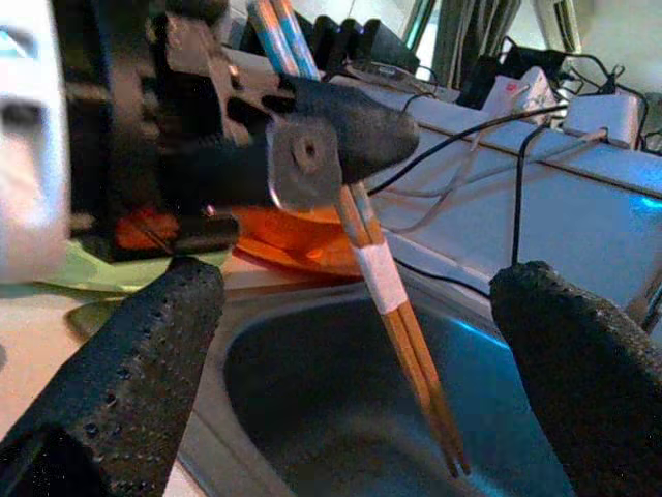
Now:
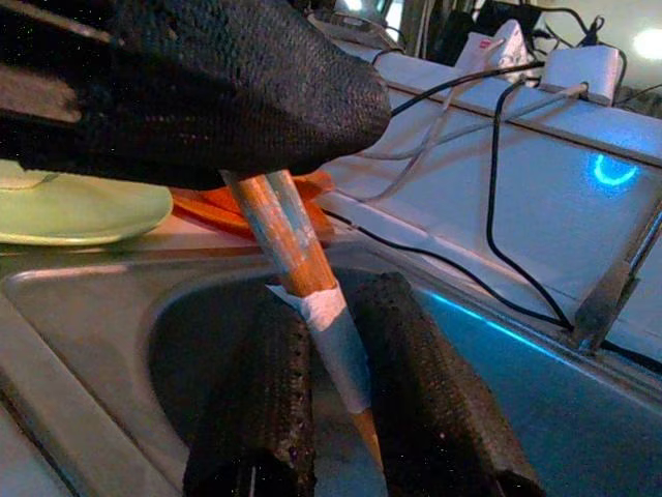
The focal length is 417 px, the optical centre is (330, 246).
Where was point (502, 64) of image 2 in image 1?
[527, 108]
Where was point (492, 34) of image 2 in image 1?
[518, 78]
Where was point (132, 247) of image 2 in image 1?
hidden
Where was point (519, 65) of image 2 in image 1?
[544, 108]
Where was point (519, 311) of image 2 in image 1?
hidden
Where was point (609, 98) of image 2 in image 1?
[629, 143]
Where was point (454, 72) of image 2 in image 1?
[481, 116]
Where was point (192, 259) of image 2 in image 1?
[250, 296]
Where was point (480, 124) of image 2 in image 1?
[506, 166]
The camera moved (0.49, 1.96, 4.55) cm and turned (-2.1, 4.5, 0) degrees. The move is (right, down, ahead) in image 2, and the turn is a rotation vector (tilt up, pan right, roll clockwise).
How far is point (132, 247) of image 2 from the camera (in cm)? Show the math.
In image 1: hidden, so can't triangulate
Estimated depth ≈ 27.1 cm
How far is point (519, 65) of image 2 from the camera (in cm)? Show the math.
In image 1: (544, 108)
Lens distortion: small
With the camera's turn undone = (544, 108) rotated by (2.1, -4.5, 0) degrees = (507, 96)
Parallax in y = 96 - 65 = 31 px
Pixels from centre = 96 - 246 = -150 px
Depth = (focal length * move down - pixels from centre * move ahead) / parallax = (417 * 1.96 - (-150) * 4.55) / 31 = (817.32 - (-682.5)) / 31 = 1499.82 / 31 = 48.4 cm
